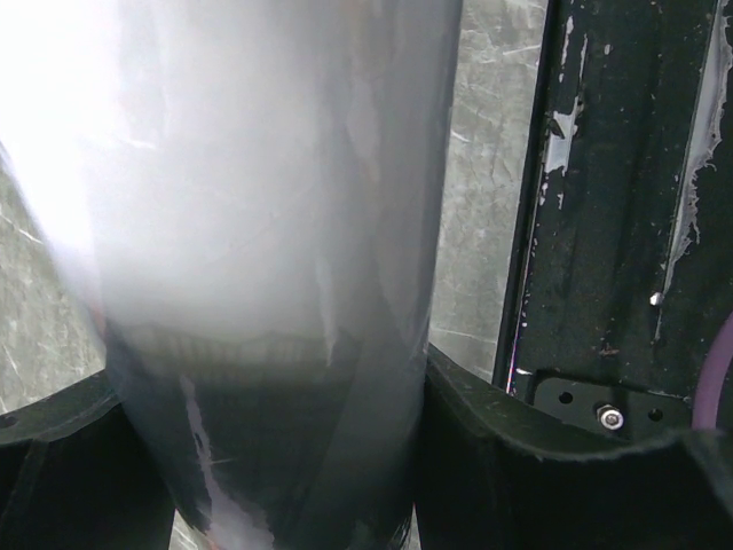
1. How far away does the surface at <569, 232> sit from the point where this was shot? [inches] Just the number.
10.3
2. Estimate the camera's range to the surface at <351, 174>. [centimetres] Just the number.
6.1
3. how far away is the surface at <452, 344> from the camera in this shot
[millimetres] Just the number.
279
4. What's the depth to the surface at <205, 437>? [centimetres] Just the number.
7.9
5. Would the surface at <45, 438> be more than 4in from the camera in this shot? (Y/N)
N.
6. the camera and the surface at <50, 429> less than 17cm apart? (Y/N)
Y.
